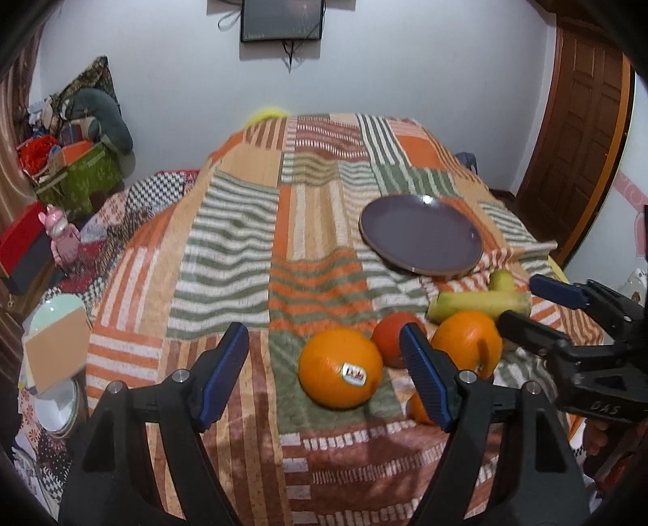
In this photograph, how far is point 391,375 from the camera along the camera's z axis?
0.638 ft

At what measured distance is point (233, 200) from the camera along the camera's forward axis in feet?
1.200

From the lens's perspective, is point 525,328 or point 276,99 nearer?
point 525,328

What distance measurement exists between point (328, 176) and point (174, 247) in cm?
31.7

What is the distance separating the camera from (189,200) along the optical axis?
32.2 cm

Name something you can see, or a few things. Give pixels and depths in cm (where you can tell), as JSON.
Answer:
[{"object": "purple plate", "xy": [421, 234], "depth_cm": 35.9}, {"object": "pink toy", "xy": [60, 239]}, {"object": "patchwork cloth", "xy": [242, 242], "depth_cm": 32.6}, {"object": "wooden door", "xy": [579, 134]}]

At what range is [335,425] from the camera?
6.23 inches

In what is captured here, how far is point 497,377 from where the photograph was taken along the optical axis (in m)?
0.175

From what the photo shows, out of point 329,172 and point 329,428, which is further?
point 329,172

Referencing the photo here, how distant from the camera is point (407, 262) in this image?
0.302 meters

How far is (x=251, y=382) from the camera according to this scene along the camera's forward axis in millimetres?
187

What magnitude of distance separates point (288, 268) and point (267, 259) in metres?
0.027

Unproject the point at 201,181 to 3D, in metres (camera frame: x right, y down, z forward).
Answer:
(-0.202, -0.131, 0.356)

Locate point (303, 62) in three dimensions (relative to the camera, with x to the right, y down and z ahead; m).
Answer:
(-0.115, -1.025, 0.982)

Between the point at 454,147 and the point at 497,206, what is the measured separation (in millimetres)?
1327

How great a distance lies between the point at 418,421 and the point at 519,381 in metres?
0.116

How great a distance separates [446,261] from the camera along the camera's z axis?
311 millimetres

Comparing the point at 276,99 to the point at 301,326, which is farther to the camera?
the point at 276,99
